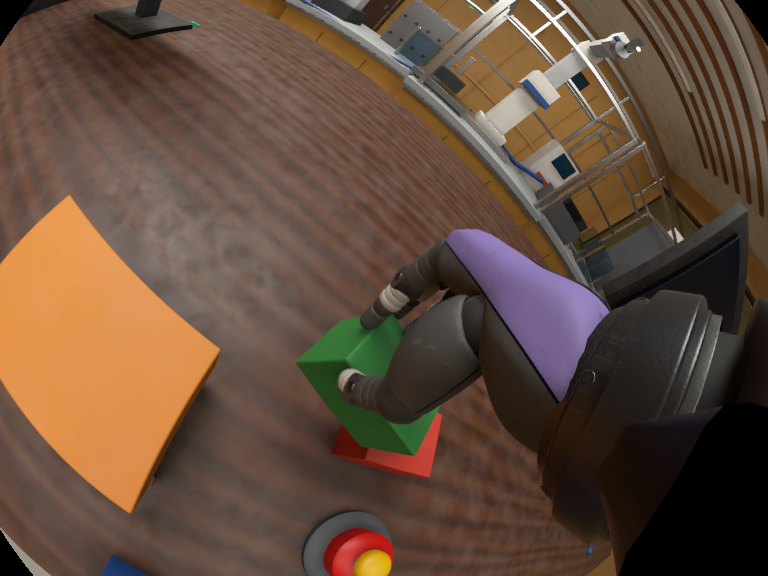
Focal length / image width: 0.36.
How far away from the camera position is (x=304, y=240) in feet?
1.25

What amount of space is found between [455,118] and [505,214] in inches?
35.16

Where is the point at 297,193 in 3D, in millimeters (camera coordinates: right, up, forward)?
(-140, 153, 408)

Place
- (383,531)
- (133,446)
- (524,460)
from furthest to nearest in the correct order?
1. (524,460)
2. (383,531)
3. (133,446)

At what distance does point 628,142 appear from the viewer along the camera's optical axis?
3.834 ft

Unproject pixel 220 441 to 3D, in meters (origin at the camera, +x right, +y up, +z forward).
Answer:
(-0.162, -0.152, 0.207)

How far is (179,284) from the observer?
24.4cm

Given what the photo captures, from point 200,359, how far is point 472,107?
629.2 cm

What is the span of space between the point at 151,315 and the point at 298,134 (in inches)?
18.51

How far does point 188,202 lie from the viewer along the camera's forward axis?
0.927ft

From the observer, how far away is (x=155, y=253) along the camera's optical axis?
0.770 ft

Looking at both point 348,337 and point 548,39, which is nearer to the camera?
point 348,337

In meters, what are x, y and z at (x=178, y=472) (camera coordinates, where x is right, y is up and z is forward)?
(-0.195, -0.175, 0.165)

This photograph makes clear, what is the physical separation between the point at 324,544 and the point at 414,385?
277 mm

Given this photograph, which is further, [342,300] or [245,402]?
[342,300]

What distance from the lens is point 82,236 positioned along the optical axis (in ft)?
0.37

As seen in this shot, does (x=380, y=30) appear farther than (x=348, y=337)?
Yes

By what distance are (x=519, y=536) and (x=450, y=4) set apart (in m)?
6.79

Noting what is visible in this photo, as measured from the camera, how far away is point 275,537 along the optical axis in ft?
0.61

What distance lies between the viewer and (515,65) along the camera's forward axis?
3.73 m

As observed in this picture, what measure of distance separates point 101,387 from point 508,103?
2.39 m

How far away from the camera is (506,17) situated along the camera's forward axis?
1.33 metres

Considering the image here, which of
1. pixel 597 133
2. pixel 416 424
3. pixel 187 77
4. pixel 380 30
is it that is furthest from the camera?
pixel 380 30
